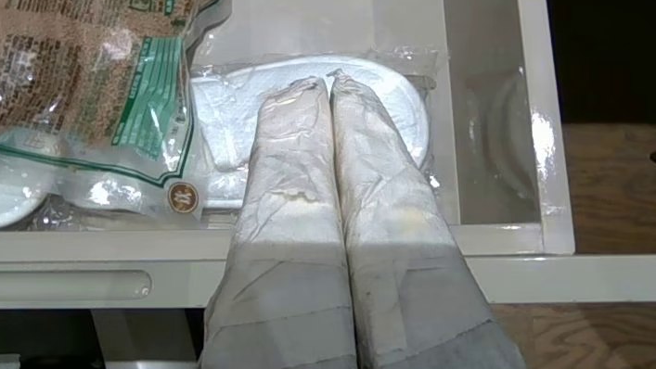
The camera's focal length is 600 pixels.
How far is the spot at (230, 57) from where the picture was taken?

45.2 cm

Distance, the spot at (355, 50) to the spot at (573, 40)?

53.5 cm

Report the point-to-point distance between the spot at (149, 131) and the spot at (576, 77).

67.6 cm

